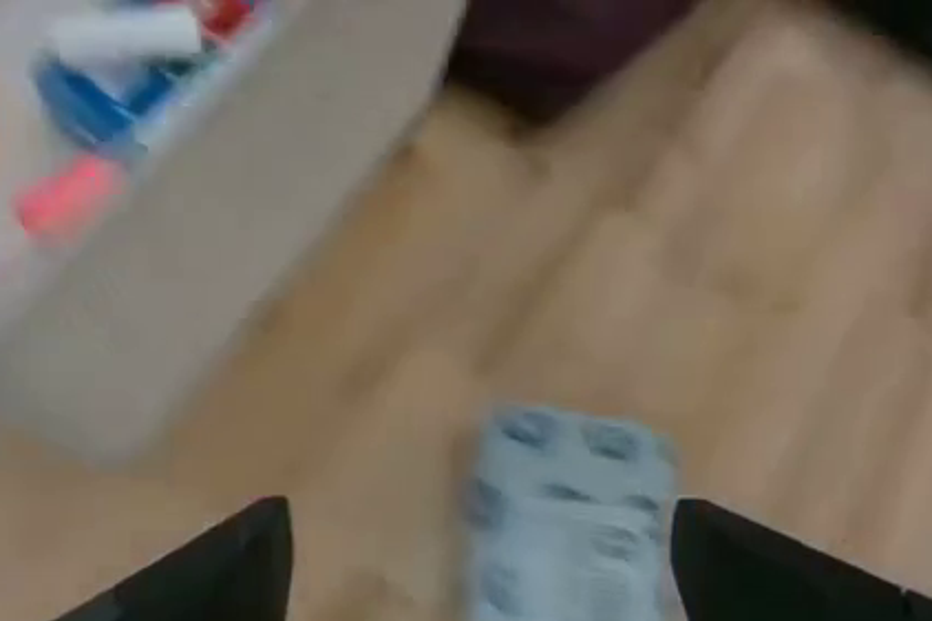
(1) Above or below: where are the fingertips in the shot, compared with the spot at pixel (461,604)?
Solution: In the shot, the fingertips are above the spot at pixel (461,604).
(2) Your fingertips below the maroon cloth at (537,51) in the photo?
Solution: Yes.
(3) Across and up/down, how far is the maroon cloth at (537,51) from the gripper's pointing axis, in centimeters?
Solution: Go 6.5 cm right and 11.3 cm up.
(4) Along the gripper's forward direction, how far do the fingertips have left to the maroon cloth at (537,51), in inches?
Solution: Something like 16.4 in.
